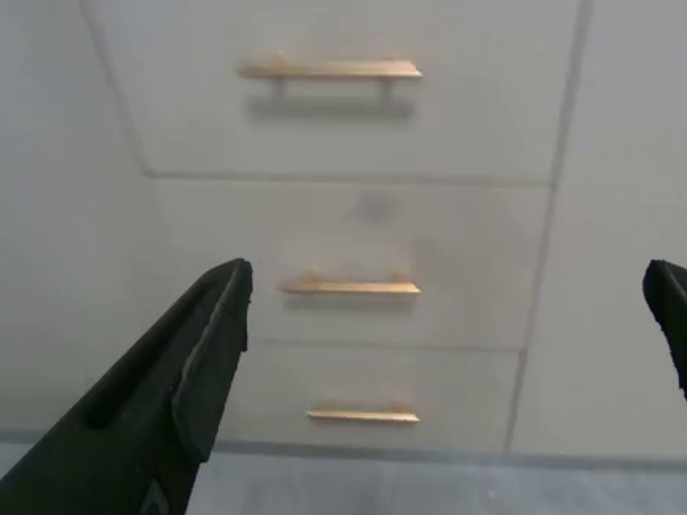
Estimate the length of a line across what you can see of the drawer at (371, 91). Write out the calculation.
Physical size ≈ 38.8 cm
Endpoints: (120, 91), (563, 91)
Size in pixels = 563 - 120 = 443 px
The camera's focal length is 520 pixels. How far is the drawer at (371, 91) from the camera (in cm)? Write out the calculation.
Distance = focal length * physical size / size in pixels = 520 * 38.8 / 443 = 45.5 cm
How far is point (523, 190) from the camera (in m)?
0.509
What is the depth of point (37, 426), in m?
0.767
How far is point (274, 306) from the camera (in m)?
0.606
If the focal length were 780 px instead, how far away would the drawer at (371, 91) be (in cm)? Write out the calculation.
Distance = focal length * physical size / size in pixels = 780 * 38.8 / 443 = 68.3 cm
